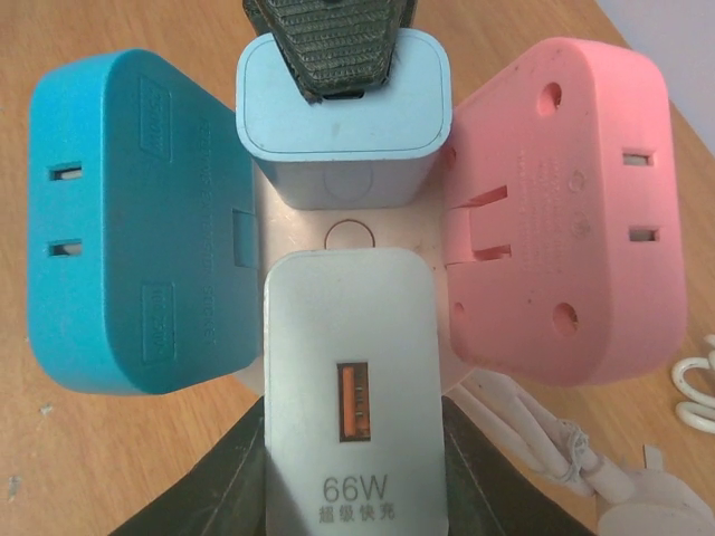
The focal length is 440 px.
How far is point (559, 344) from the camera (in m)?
0.078
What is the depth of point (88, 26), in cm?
27.4
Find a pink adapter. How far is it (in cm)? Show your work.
Location: (562, 254)
Edges: (544, 41), (574, 384)
Span in pixels = sqrt((574 - 544)**2 + (384 - 41)**2) = 344 px
Real span ~ 6.2 cm
Depth = focal length * real span / span in pixels = 440 * 6.2 / 344 = 7.9 cm
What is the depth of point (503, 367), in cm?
9.6
